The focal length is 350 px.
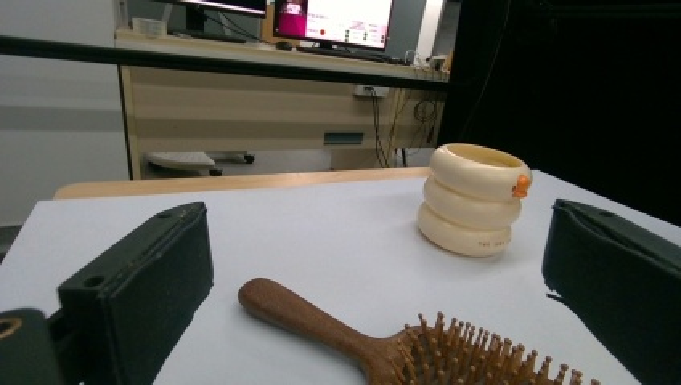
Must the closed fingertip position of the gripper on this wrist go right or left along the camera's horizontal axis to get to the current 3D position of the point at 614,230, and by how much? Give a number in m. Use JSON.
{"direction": "right", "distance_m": 0.048}

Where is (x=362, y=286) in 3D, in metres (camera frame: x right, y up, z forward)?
(0.018, -0.080, 0.297)

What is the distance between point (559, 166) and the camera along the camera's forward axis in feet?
3.55

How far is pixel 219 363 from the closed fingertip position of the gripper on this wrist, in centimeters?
16.0

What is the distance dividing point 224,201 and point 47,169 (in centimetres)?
112.9

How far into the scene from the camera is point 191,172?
1917 mm

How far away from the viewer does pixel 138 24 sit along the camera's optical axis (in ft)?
3.76

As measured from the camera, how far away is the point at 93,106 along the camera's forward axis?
115.2 cm

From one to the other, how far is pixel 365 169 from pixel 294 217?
4.731 ft

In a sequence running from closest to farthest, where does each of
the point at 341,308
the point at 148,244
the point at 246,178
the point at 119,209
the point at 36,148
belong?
1. the point at 148,244
2. the point at 341,308
3. the point at 119,209
4. the point at 246,178
5. the point at 36,148

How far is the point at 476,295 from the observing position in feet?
1.00

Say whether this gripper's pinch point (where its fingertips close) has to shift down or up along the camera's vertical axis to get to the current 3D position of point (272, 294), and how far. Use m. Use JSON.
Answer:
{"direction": "down", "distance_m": 0.064}

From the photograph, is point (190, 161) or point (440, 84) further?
point (190, 161)

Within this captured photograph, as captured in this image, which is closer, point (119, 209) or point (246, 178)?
point (119, 209)

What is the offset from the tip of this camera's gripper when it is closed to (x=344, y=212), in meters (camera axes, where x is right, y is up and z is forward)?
(-0.005, -0.017, 0.308)

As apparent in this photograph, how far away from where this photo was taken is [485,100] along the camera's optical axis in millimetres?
1415

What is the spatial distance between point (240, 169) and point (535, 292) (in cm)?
194.5

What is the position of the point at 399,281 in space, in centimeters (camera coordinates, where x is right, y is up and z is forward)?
(5.2, -7.9, 31.0)

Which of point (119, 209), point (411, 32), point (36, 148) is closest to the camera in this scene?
point (119, 209)

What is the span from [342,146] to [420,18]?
1241mm

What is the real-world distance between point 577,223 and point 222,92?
1431 mm

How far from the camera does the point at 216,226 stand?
1.151ft

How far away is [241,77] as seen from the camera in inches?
53.51

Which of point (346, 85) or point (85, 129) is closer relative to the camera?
point (85, 129)

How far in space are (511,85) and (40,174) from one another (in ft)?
5.46

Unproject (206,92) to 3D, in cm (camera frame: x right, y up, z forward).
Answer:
(-51.4, 38.4, 132.7)

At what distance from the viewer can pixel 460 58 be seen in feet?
4.91
